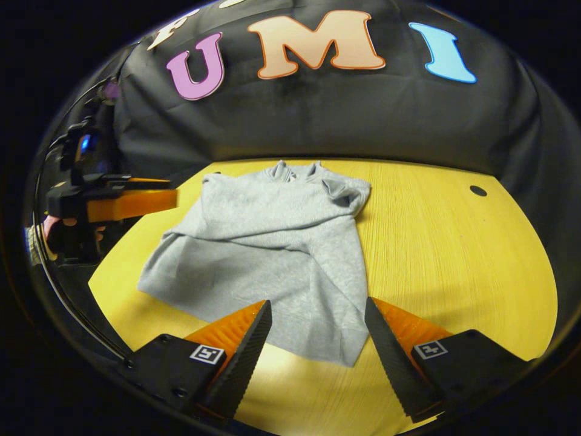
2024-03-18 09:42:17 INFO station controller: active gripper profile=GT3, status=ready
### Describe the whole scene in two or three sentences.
A grey sweatshirt lies on a light wooden-looking tabletop, with its sleeves folded across it. Behind the table is a dark cloth backdrop with large colorful letters on it. Black and orange gripper fingers reach in from the bottom edge, and another dark device with an orange part is at the left.

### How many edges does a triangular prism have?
A triangular prism has nine edges.

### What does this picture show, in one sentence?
It shows a grey garment partly folded on a yellowish table, seen through a wide-angle view with black and orange gripper fingers in the foreground.

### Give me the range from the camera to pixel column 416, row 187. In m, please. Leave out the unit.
0.371

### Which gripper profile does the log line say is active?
GT3

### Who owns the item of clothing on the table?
The photo can't tell us who owns it.

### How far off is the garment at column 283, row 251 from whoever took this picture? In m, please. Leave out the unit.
0.276

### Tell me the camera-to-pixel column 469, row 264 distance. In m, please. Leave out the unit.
0.185

